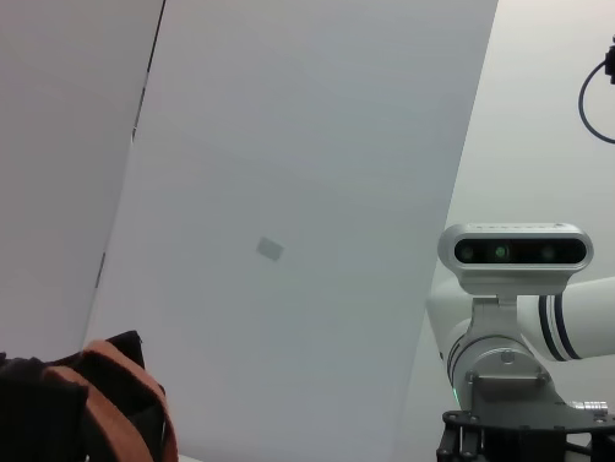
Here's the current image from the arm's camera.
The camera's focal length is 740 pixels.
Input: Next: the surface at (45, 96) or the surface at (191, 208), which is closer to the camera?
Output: the surface at (45, 96)
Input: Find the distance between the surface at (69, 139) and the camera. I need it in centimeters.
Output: about 80.6 cm
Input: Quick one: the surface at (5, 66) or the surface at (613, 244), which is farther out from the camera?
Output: the surface at (613, 244)
